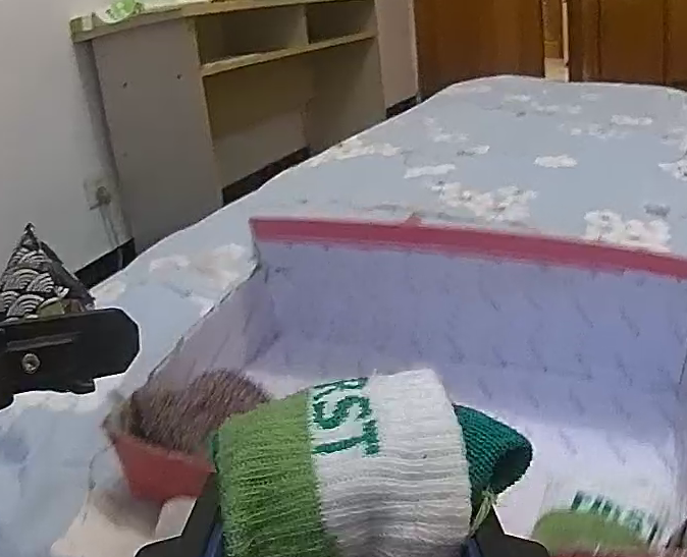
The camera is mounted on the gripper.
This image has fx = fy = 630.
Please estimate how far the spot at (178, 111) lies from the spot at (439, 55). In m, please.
I'd say 2.35 metres.
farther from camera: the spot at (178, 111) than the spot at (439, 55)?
No.
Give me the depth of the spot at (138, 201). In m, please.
Maybe 1.71 metres.
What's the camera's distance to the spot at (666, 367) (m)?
Somewhere near 0.32 metres.
